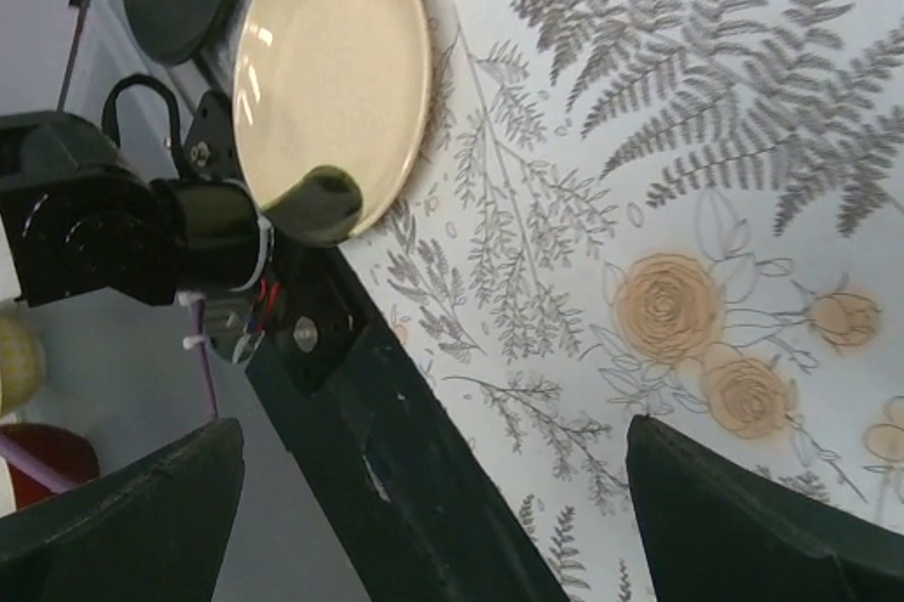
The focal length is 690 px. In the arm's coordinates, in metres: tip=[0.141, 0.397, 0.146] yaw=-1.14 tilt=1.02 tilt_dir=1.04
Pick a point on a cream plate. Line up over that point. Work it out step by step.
Cream plate: at (332, 74)
Spot straight below the gripper: (687, 373)
Error right in the picture ≈ -0.184 m
Error up in the picture ≈ 0.136 m
Picture right, in the arm's axes = (cos(yaw), sin(yaw)) = (cos(-1.14), sin(-1.14)) = (0.418, -0.909)
Picture up, in the arm's axes = (-sin(yaw), cos(yaw)) = (0.909, 0.418)
Move = error right × picture right + error up × picture up = -0.184 × (0.418, -0.909) + 0.136 × (0.909, 0.418) = (0.047, 0.224) m
Goal = tip + move = (0.141, 0.397) + (0.047, 0.224) = (0.188, 0.621) m
Distance to move = √(0.047² + 0.224²) = 0.229 m
Lined up before moving (within 0.02 m)? 0.229 ≥ 0.02, so no
